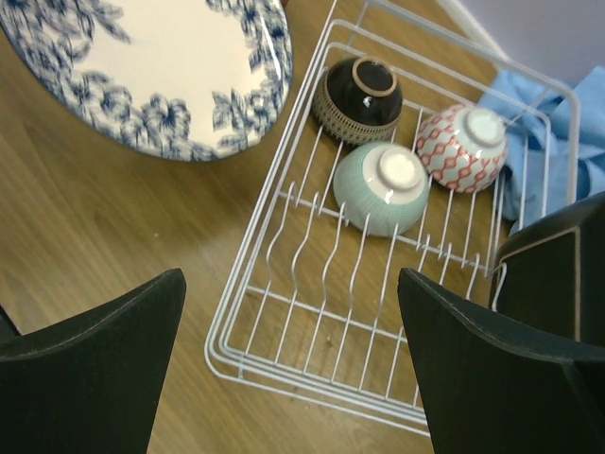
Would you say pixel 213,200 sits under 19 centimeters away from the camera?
no
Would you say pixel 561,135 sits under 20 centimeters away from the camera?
no
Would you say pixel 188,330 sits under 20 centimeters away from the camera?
no
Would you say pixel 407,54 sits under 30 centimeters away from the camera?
no
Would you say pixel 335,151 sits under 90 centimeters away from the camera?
yes
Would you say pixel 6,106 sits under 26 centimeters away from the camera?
no
